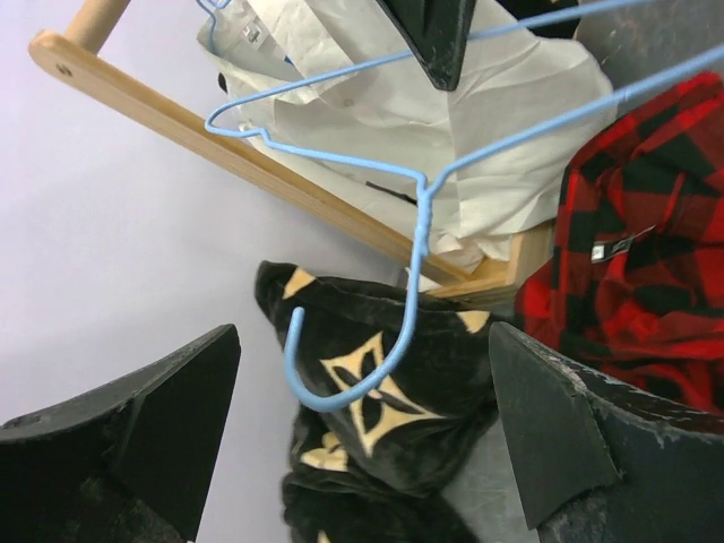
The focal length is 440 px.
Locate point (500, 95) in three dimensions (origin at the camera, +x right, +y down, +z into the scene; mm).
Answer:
(127, -169, 424)

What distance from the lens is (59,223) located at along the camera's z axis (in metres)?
0.640

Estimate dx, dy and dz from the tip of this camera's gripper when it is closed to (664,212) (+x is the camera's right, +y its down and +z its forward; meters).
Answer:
(0.217, -0.062, 0.167)

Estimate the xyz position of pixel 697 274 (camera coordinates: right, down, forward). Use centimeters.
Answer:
(25.7, 0.3, 34.2)

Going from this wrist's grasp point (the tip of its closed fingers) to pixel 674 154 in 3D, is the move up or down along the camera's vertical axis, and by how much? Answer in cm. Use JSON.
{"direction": "up", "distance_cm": 10.2}

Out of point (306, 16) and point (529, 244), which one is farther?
point (529, 244)

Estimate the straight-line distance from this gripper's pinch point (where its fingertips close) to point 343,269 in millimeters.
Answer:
699

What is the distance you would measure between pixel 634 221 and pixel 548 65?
169 mm

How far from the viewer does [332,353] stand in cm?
59.2

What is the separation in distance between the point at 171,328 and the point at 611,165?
648 millimetres

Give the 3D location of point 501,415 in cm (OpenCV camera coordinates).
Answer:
(4.0, 4.3, 13.2)

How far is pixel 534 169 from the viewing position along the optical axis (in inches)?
19.68

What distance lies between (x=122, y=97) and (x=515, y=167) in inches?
16.11

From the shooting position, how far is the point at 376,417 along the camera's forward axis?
21.27 inches

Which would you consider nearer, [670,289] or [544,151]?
[670,289]

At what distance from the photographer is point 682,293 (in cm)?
31.9

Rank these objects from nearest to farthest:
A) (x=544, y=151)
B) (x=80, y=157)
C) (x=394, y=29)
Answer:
1. (x=394, y=29)
2. (x=544, y=151)
3. (x=80, y=157)

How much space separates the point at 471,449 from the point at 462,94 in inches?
16.48

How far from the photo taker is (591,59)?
0.427 m

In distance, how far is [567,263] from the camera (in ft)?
1.197

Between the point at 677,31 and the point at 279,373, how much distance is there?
0.764 meters

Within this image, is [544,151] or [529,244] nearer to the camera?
[544,151]

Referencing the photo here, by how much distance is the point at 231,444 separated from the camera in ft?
2.447

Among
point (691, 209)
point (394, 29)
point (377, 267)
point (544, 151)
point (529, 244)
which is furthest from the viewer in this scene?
point (377, 267)

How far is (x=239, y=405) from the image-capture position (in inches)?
29.70

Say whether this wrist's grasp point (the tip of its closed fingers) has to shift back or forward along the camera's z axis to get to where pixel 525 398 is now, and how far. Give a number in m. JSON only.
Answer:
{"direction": "back", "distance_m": 0.036}

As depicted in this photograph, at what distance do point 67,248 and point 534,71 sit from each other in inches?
26.04
